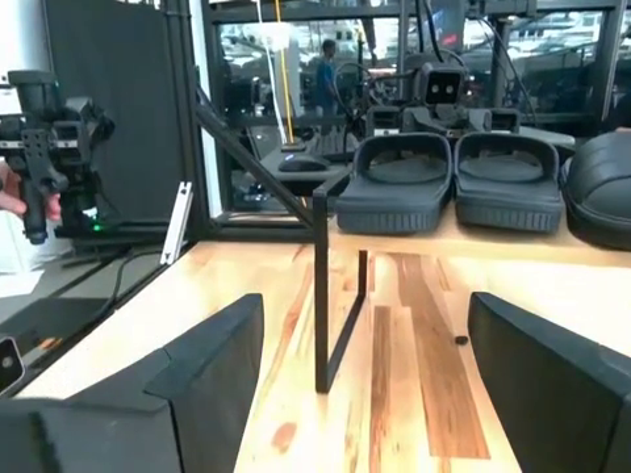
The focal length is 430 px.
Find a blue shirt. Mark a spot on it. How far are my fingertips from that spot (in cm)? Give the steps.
Where the fingertips would meet: at (373, 309), depth ≈ 10.9 cm
Blue shirt: at (325, 100), depth ≈ 354.5 cm
Ahead = object depth − fingertip depth = 354.5 − 10.9 = 343.6 cm
Right of the fingertips ≈ -6.6 cm
Down from the fingertips ≈ -115.5 cm
Distance = √(ahead² + right² + down²) = √(343.6² + (-6.6)² + (-115.5)²) = 362.6 cm
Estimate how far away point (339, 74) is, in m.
3.46
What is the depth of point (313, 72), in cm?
348.6
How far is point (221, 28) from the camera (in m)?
3.47
